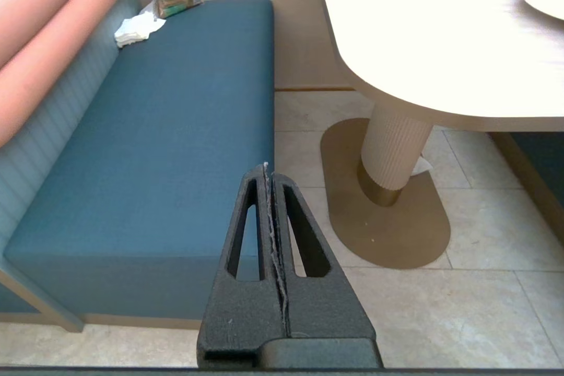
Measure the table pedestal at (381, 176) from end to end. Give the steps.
Actual span ≈ 48.0 cm
Endpoints: (371, 118), (397, 267)
Span in the image = √((397 − 371)² + (267 − 118)²) = 151 px
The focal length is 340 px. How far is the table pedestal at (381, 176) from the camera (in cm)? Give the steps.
Depth = focal length × actual span / span in the image = 340 × 48.0 / 151 = 108.1 cm
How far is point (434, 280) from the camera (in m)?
1.027
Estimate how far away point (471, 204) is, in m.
1.200
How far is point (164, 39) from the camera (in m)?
1.111
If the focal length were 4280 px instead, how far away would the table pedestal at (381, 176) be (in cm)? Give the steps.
Depth = focal length × actual span / span in the image = 4280 × 48.0 / 151 = 1360.5 cm
